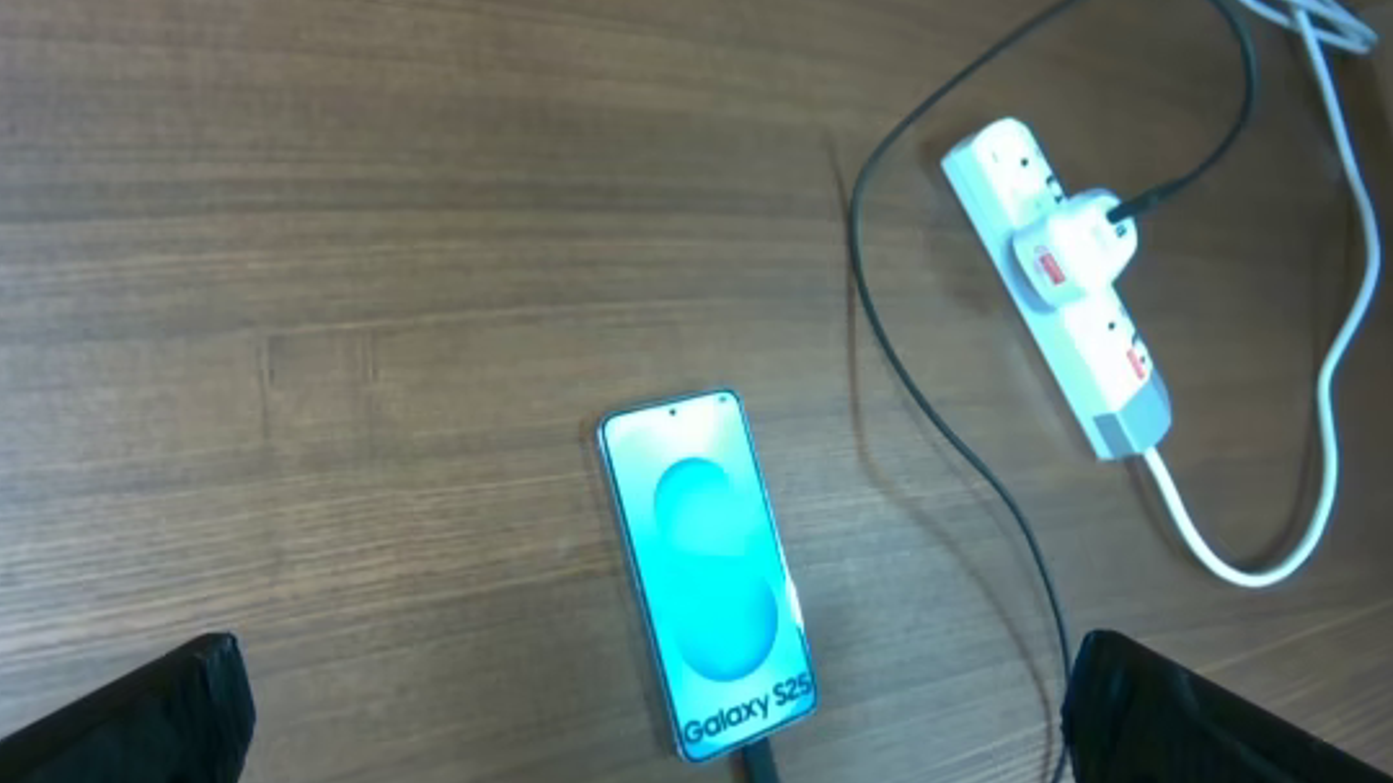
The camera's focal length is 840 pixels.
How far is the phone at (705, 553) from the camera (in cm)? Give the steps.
Physical size ≈ 14.6 cm
Endpoints: (666, 401), (754, 739)
Size in pixels = √((754 − 666)² + (739 − 401)²) = 349 px
Depth = focal length × physical size / size in pixels = 840 × 14.6 / 349 = 35.1 cm
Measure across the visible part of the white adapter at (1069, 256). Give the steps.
Physical size ≈ 20.7 cm
Endpoints: (998, 122), (1165, 435)
Size in pixels = √((1165 − 998)² + (435 − 122)²) = 355 px
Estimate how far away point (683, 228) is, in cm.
39.5
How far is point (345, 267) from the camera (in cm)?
32.2
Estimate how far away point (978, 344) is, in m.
0.467
